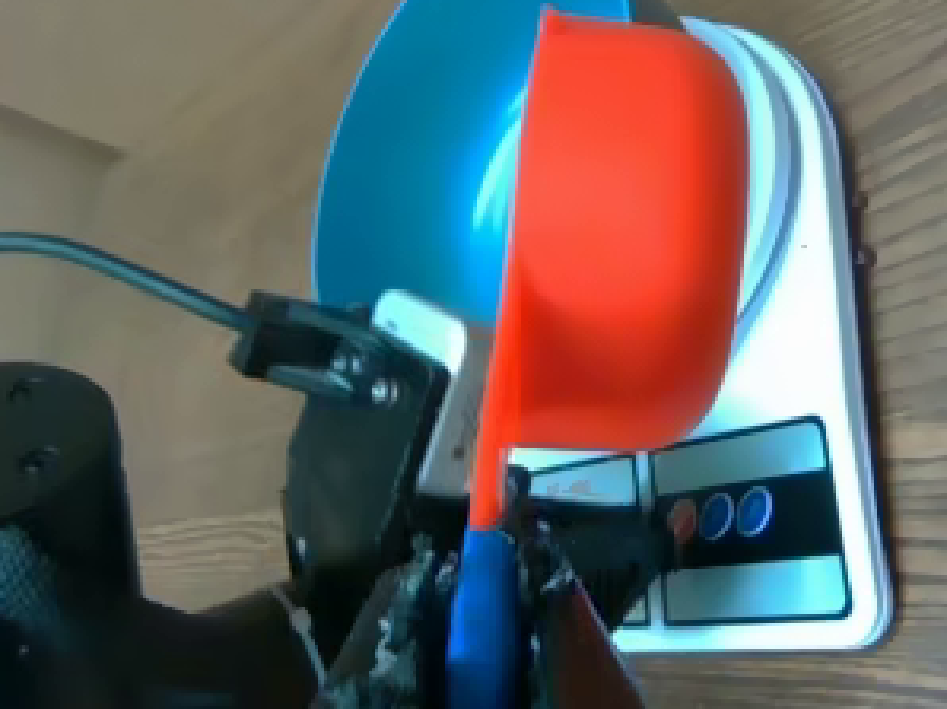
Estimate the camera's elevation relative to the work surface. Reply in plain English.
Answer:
It's 10.8 inches up.
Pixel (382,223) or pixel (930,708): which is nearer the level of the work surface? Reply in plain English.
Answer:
Pixel (930,708) is lower.
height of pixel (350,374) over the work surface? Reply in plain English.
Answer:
It's 6.0 inches up.
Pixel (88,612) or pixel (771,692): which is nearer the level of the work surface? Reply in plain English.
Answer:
Pixel (771,692) is lower.
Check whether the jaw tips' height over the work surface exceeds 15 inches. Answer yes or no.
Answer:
no
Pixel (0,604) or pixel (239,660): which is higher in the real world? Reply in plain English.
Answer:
It's pixel (0,604).
